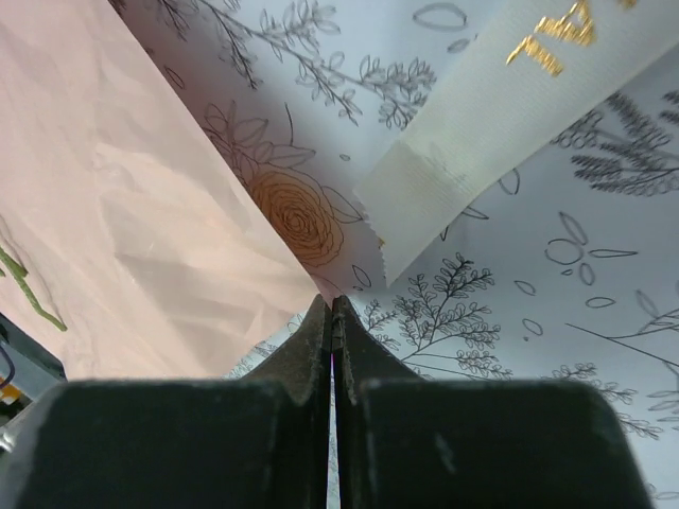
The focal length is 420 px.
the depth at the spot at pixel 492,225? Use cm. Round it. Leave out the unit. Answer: 11
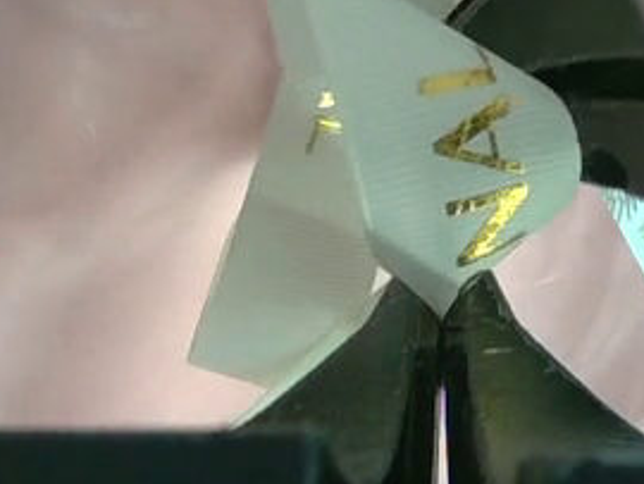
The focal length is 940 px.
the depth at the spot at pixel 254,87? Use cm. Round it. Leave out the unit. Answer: 19
